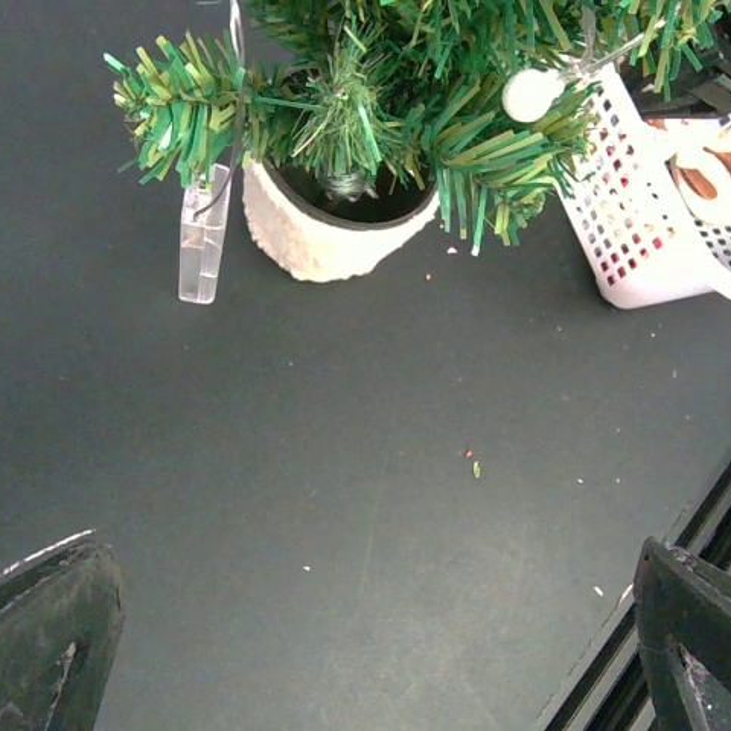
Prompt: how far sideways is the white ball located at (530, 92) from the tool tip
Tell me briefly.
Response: Just about 4.4 cm right.

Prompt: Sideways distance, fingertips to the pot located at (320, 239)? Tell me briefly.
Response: Maybe 3.1 cm left.

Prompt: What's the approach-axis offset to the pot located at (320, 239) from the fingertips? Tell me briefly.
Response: The pot located at (320, 239): 21.4 cm.

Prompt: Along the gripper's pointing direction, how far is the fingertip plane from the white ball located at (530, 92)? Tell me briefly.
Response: Close to 12.9 cm.

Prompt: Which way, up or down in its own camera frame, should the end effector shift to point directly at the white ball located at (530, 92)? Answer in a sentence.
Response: Go up to aim at the white ball located at (530, 92).

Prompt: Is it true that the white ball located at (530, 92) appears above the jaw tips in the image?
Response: Yes.

